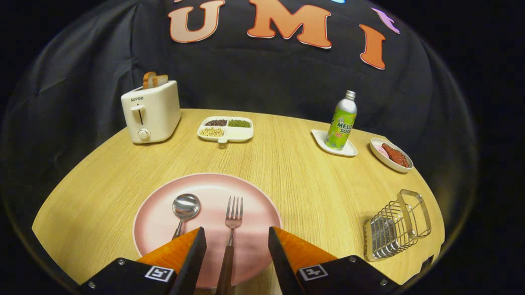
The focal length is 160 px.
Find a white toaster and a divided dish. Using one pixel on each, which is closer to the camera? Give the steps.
White toaster: at (151, 111), depth ≈ 35.6 cm
Divided dish: at (226, 128), depth ≈ 47.6 cm
Depths: 35.6 < 47.6
Closer: white toaster
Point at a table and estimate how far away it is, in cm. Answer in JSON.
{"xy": [293, 167], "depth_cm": 36.1}
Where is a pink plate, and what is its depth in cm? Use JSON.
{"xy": [258, 212], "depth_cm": 24.1}
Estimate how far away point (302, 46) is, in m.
0.501
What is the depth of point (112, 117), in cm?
71.1
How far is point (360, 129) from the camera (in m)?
0.675
